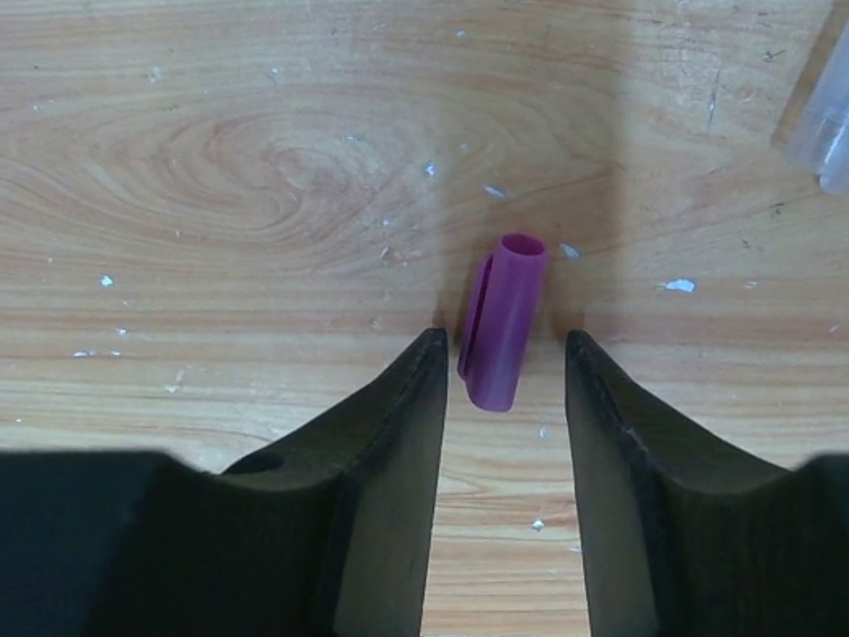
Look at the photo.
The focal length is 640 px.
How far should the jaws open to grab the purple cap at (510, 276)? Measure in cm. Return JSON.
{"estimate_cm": 1.4}
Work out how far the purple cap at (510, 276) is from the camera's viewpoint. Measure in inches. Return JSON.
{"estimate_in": 5.2}
